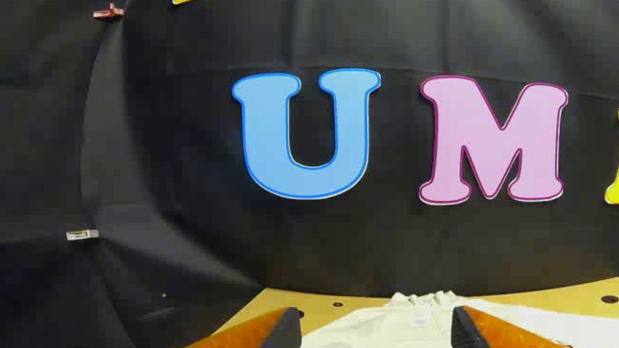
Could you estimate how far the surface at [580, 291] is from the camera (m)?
0.532

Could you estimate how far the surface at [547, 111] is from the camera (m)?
0.513

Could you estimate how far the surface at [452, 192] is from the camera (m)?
0.604

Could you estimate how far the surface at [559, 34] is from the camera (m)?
0.479

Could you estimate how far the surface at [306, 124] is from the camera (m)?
0.663

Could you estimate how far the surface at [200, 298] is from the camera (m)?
0.793

